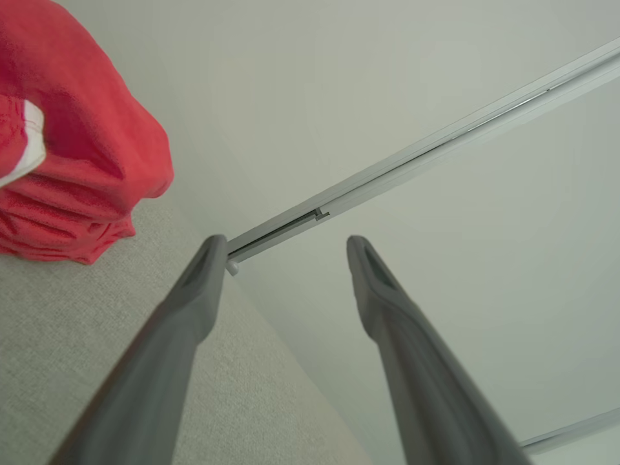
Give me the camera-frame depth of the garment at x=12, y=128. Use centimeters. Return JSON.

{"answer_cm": 14}

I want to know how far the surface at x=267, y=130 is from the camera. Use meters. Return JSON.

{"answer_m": 0.65}

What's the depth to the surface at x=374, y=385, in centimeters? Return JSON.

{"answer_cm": 98}

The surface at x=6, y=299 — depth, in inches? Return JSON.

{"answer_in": 7}

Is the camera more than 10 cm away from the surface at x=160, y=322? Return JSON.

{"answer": false}

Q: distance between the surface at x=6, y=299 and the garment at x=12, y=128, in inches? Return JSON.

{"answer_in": 4}

